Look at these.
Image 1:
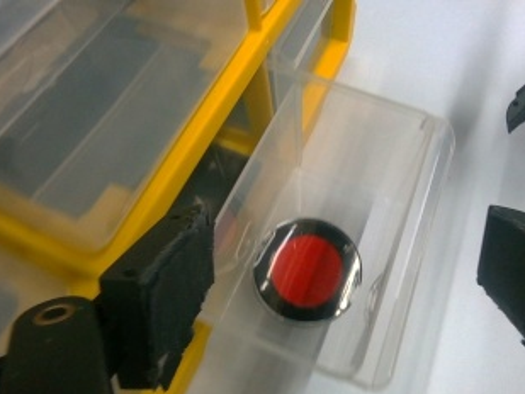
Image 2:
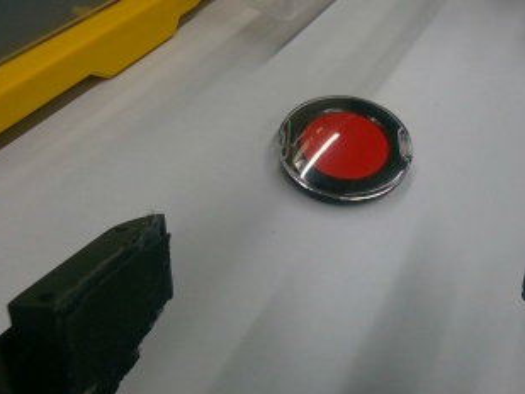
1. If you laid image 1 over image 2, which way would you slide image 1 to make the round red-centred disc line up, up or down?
up
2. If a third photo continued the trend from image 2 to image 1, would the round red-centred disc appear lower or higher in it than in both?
lower
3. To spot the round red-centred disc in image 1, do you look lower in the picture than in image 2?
yes
